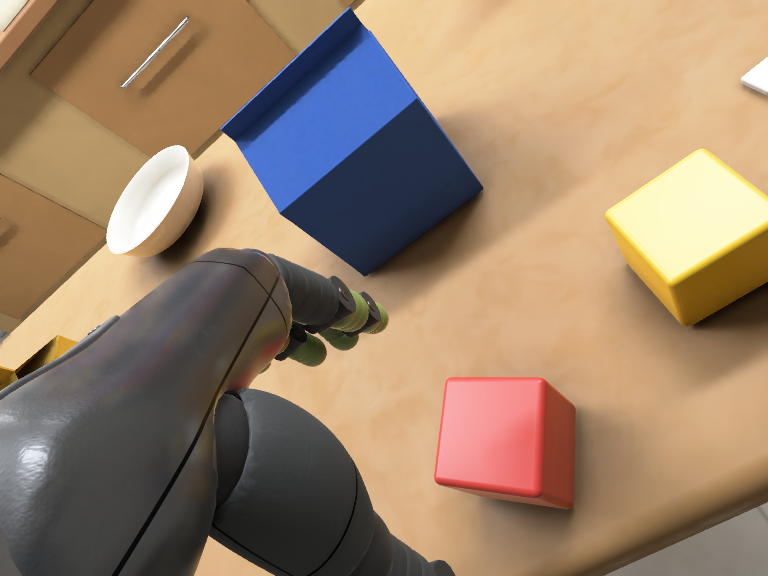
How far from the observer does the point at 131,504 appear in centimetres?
7.0

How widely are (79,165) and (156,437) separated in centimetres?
274.5

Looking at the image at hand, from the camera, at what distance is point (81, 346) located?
9.3 cm

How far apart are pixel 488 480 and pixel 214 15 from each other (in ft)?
7.573

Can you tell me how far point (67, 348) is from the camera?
0.586 meters

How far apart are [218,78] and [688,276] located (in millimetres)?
2385

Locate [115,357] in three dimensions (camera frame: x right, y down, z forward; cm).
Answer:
(-4.6, 1.2, 8.7)

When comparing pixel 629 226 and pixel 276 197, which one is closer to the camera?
pixel 629 226

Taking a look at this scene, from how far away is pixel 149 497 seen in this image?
7.2 cm

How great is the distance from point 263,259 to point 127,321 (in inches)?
1.67

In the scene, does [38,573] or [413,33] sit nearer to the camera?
[38,573]

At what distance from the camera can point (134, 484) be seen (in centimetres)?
7.1

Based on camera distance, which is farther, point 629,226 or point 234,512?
point 629,226

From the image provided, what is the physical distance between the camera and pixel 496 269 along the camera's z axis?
37.8cm

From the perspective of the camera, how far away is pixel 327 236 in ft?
1.329

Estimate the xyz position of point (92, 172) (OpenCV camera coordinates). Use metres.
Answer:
(-1.397, -0.553, 2.405)

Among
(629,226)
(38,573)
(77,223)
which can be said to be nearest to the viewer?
(38,573)

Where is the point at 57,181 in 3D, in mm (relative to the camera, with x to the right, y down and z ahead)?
(-1553, -506, 2387)

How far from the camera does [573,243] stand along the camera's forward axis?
35.1 cm

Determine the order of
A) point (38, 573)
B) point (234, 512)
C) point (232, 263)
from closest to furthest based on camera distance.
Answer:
point (38, 573) < point (234, 512) < point (232, 263)

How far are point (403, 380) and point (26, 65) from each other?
238.0 cm

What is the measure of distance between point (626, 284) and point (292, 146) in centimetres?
24.9

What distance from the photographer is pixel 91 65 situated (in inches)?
81.35
